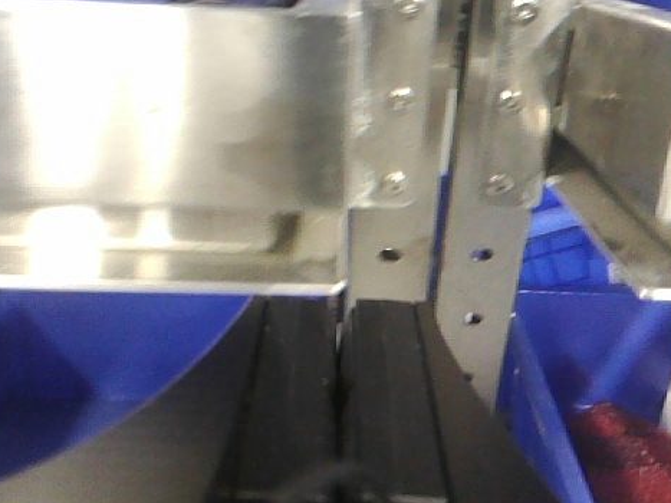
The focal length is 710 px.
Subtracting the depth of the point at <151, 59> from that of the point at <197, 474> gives -158 millimetres.
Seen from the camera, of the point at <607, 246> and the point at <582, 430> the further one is the point at <582, 430>.
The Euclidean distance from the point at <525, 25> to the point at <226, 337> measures 285 millimetres.
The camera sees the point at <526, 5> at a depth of 335 millimetres.
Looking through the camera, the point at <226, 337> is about 107 millimetres away.
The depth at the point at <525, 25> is 341 millimetres.
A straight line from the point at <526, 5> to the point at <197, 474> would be 318 millimetres long.
